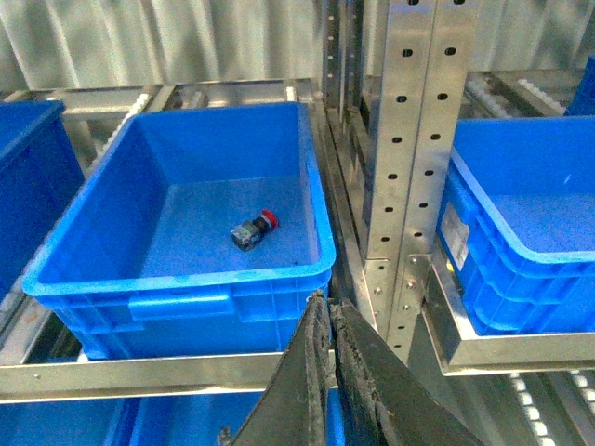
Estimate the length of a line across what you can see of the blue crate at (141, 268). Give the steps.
Real size: about 32.8 cm
Opposite edges: (45, 243), (328, 223)
Size in the image = sqrt((328 - 45)^2 + (243 - 223)^2) = 284 px
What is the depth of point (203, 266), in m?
0.607
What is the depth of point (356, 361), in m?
0.074
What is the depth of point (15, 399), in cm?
51.2
